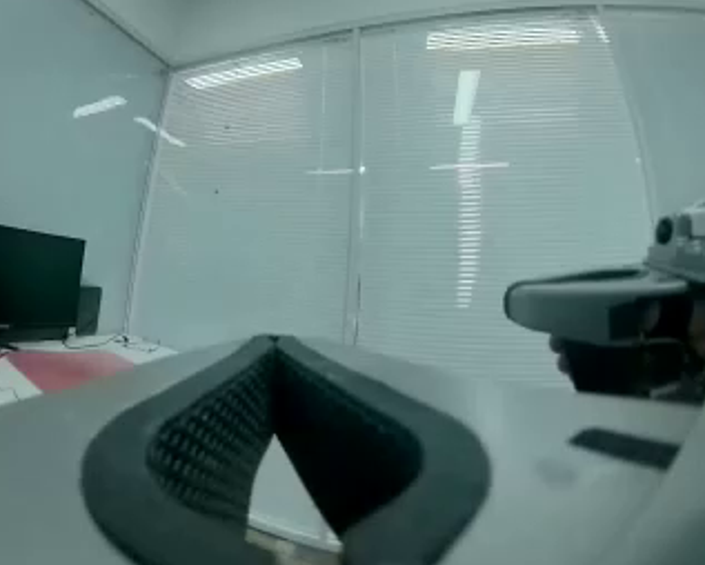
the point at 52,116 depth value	3 ft
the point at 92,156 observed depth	4 ft
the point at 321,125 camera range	5 ft
